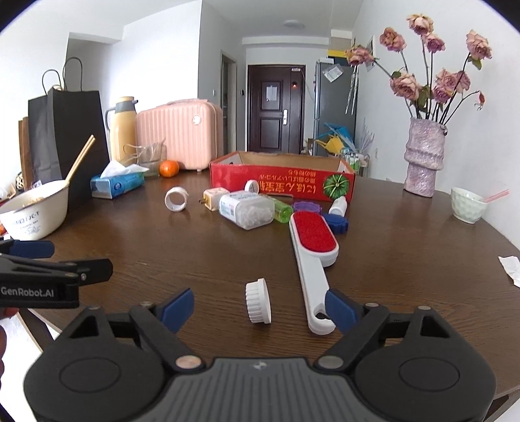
Prompt: Do you know how wide the white ribbed lid is, in meters?
Response: Roughly 0.020 meters.

Prompt: Determine whether the green bottle at x=282, y=211 or the red cardboard box is closer to the camera.
Response: The green bottle.

Prompt: What is the true length of the white ribbed lid, not its size in pixels, in meters?
Response: Roughly 0.037 meters.

Prompt: If you measured from the camera, would the white ribbed lid or the yellow-white plug cube be closer?
Response: The white ribbed lid.

Prompt: Need the closer of the red-and-white lint brush and the small white bottle at x=338, y=205 to the camera.
Response: The red-and-white lint brush.

